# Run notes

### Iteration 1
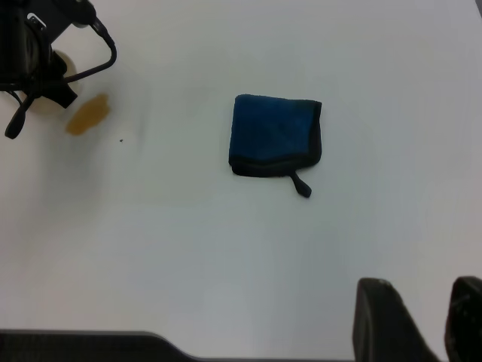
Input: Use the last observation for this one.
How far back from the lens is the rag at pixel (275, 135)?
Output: The rag at pixel (275, 135) sits about 58.2 centimeters away.

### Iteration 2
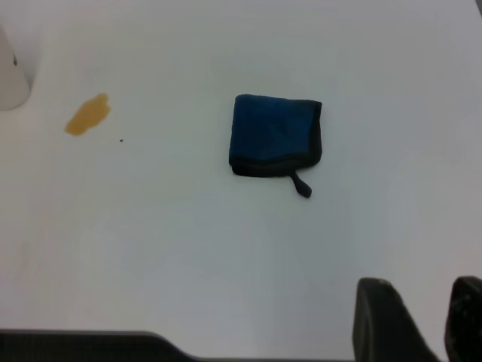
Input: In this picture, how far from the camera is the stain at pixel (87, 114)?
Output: 63.0 centimeters.
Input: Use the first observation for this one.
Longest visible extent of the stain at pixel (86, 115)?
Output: 6.7 centimeters or so.
